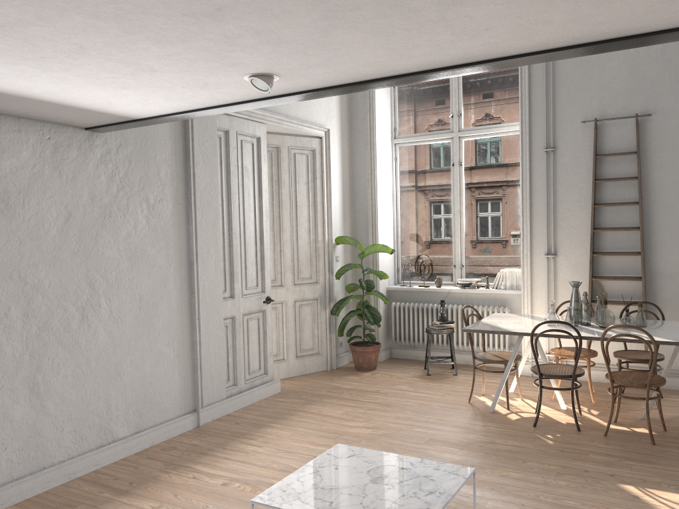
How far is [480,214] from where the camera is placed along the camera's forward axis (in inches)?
290

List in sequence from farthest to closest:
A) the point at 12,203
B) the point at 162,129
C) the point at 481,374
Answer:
1. the point at 481,374
2. the point at 162,129
3. the point at 12,203

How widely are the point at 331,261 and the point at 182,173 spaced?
2570mm

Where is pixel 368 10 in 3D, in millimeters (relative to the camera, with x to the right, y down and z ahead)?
(103, -892, 2103)

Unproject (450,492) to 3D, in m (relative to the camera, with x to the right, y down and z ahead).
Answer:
(0.54, 1.13, 2.85)

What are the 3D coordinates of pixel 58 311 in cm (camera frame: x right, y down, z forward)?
(-193, 36, 403)

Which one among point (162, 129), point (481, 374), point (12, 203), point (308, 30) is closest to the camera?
point (308, 30)

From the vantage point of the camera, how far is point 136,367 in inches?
181

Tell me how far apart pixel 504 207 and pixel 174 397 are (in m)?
4.47

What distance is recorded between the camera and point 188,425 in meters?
5.06

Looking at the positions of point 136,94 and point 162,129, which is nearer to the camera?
point 136,94

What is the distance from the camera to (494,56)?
2699 millimetres

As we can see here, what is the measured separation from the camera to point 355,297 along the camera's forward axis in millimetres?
7065

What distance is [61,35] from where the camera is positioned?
2.28 m

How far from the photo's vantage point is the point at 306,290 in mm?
6945

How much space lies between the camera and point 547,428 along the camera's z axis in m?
4.89

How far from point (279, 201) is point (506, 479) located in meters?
3.95

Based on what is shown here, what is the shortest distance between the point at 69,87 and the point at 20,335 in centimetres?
170

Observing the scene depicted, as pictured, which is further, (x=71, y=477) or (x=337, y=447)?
(x=71, y=477)

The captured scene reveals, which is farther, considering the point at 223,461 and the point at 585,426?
the point at 585,426

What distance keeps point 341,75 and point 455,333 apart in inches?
189

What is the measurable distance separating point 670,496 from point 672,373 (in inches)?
107

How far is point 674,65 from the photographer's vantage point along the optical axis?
581 cm
